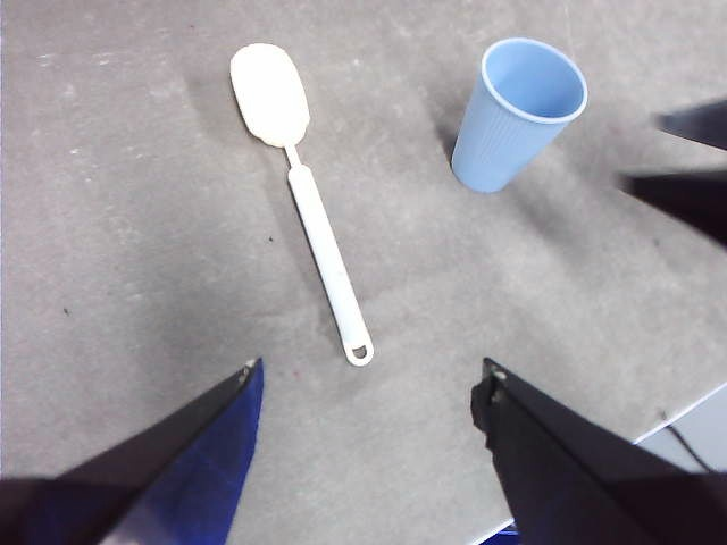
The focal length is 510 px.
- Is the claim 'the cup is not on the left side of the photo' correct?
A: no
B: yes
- B
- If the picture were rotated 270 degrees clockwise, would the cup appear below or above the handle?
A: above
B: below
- A
